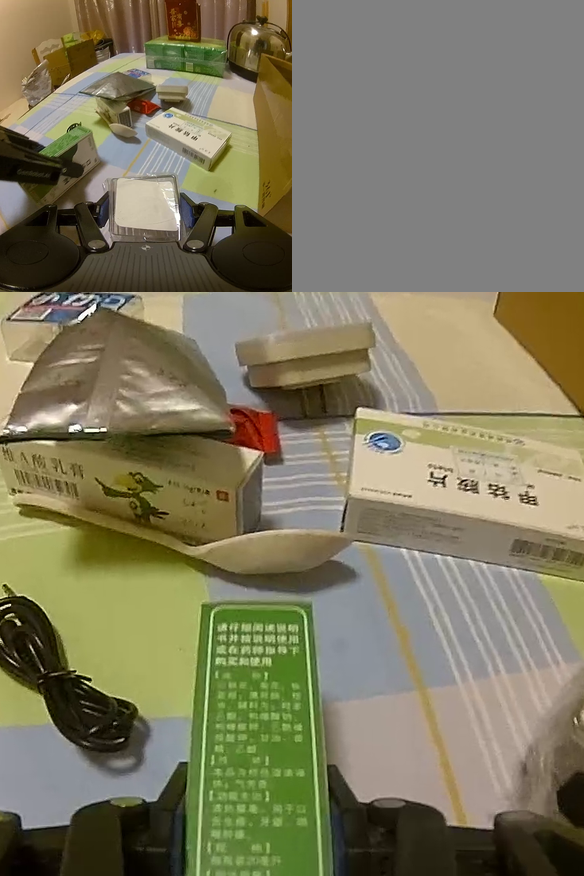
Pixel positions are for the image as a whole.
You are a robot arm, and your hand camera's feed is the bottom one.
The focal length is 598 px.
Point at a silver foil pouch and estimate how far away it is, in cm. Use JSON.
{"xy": [122, 382], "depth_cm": 20.0}
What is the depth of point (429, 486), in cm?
24.5
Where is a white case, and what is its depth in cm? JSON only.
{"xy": [305, 358], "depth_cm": 27.9}
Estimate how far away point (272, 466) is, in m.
0.287
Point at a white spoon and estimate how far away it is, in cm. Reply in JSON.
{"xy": [266, 549], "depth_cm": 22.8}
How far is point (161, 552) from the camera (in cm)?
25.0
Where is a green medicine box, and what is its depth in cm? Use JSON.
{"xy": [261, 747], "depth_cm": 13.0}
